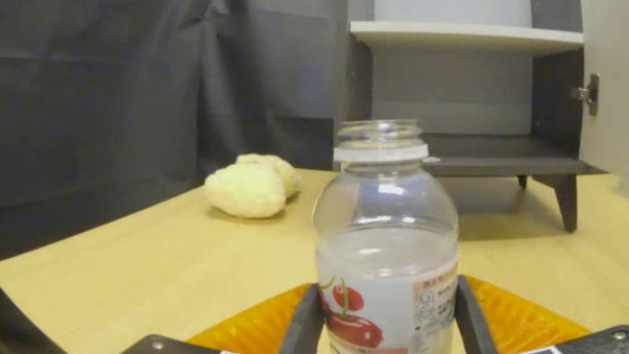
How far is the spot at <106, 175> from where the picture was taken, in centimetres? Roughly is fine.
About 87 centimetres.

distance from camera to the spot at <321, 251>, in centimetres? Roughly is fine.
Depth: 13 centimetres.

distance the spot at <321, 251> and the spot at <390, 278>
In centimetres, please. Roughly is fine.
Somewhere around 3 centimetres.

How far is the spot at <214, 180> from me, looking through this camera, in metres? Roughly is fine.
About 0.60 metres from the camera.

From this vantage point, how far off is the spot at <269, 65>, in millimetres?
About 1154 millimetres from the camera.

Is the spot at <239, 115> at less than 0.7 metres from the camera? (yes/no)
no

